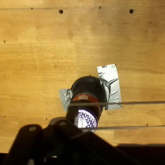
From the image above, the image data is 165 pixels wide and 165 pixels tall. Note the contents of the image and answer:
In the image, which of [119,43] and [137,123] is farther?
[137,123]

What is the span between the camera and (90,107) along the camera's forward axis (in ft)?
1.10

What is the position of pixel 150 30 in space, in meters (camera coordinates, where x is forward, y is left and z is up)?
(0.374, -0.155, 0.119)

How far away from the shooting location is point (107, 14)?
0.38 m

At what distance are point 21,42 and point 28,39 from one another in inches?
0.89

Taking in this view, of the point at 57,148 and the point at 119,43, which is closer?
the point at 57,148

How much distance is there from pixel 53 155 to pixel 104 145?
4.6 cm

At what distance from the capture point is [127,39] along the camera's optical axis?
0.39 m

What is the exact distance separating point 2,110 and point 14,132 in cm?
8.6

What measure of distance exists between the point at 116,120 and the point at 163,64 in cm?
20.2

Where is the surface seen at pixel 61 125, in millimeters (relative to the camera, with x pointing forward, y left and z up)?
(113, 14, -29)

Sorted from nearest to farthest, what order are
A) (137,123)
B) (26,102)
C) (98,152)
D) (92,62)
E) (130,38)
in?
(98,152)
(130,38)
(92,62)
(137,123)
(26,102)

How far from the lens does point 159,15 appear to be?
360 millimetres

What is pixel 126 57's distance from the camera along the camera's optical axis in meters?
0.41

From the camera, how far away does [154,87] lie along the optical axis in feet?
1.39

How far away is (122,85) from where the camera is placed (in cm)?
43.8

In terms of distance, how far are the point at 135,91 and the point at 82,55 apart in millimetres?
168

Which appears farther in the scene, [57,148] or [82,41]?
[82,41]

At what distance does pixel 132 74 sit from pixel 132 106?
0.10 m

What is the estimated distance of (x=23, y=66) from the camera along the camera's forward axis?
46.4 cm

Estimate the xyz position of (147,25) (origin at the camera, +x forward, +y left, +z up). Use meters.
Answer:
(0.372, -0.148, 0.129)

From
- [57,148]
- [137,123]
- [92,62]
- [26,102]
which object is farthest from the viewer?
[26,102]

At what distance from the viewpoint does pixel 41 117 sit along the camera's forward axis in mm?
517
